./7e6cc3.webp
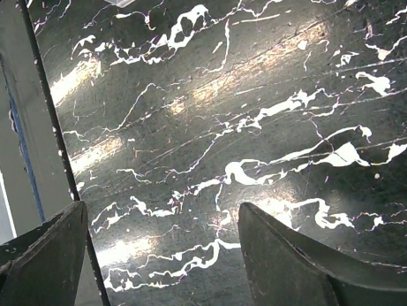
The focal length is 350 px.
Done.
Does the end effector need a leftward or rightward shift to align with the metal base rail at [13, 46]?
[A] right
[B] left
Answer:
B
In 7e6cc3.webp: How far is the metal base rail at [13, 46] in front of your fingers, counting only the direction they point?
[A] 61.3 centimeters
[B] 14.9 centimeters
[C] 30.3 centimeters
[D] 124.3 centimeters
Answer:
C
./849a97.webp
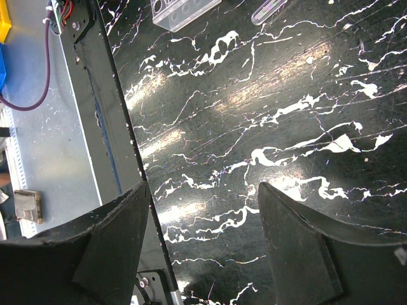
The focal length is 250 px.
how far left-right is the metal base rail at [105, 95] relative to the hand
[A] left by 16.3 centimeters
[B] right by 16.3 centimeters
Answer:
A
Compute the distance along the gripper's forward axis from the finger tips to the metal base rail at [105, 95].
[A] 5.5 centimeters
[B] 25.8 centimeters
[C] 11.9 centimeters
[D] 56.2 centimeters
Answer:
B
